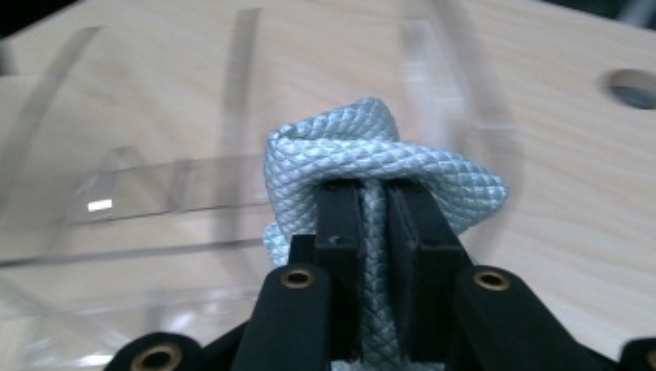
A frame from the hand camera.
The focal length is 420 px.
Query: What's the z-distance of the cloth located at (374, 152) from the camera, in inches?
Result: 3.6 inches
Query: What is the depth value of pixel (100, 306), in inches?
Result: 9.9 inches
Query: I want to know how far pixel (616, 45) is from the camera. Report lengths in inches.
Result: 14.1 inches
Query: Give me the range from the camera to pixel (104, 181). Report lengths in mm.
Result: 313 millimetres
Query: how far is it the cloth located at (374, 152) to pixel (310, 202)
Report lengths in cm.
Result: 2.0 centimetres
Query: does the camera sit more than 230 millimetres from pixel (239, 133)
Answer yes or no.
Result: Yes
